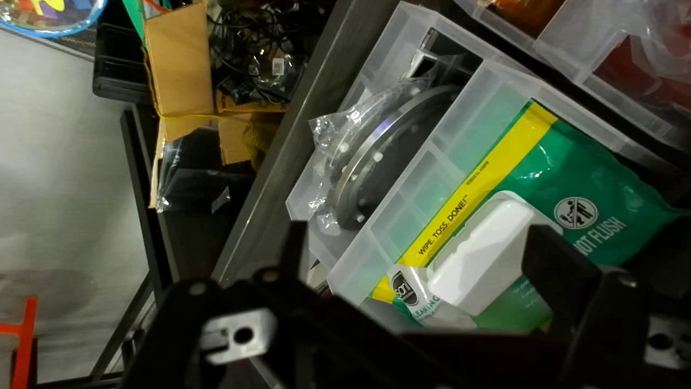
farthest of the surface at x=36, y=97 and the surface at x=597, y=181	surface at x=36, y=97
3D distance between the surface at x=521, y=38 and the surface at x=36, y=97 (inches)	55
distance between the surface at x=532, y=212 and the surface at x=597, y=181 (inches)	2
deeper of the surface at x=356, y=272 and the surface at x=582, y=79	surface at x=356, y=272
